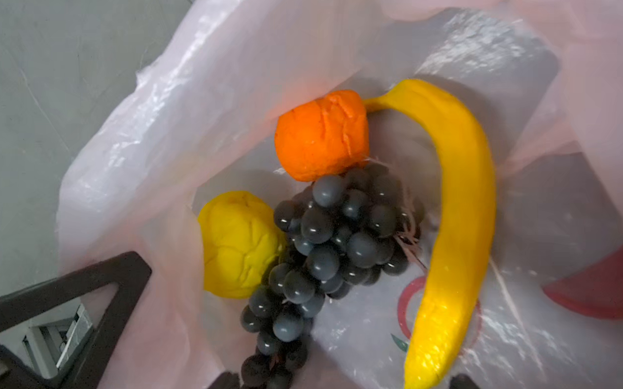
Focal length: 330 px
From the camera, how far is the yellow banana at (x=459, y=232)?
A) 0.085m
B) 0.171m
B) 0.171m
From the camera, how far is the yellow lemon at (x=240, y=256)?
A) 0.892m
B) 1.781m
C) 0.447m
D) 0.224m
D) 0.224m
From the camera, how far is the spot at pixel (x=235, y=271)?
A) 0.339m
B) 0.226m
B) 0.226m
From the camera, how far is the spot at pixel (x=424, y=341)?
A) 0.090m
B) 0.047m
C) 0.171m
C) 0.171m
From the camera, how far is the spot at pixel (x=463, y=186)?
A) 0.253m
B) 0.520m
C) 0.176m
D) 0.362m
C) 0.176m
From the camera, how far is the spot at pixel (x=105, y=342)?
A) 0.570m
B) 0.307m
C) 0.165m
C) 0.165m
